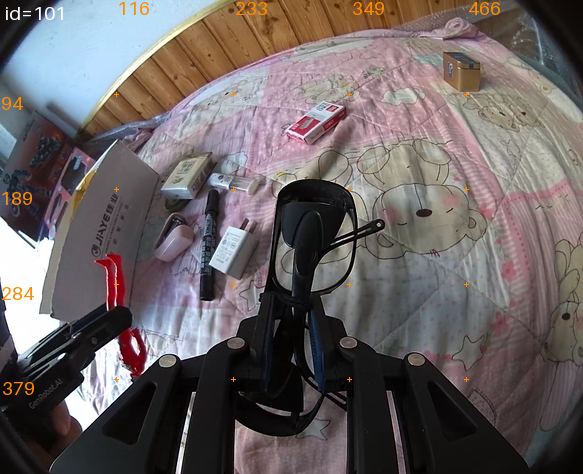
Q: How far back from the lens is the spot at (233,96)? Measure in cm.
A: 41.2 centimetres
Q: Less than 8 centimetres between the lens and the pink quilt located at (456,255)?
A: no
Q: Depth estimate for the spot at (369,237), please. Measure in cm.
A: 17.0 centimetres
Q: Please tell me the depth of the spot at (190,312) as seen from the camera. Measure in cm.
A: 20.9 centimetres
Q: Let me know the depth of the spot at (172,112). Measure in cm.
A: 54.7 centimetres
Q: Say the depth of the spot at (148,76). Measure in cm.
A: 42.9 centimetres
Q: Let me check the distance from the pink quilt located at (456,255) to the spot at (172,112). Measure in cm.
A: 76.0 centimetres
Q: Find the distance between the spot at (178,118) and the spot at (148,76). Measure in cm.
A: 19.8 centimetres
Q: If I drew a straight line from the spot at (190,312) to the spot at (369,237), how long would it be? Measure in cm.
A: 18.6 centimetres
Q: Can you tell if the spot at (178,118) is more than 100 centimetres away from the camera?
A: no
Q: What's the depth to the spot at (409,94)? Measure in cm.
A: 22.3 centimetres
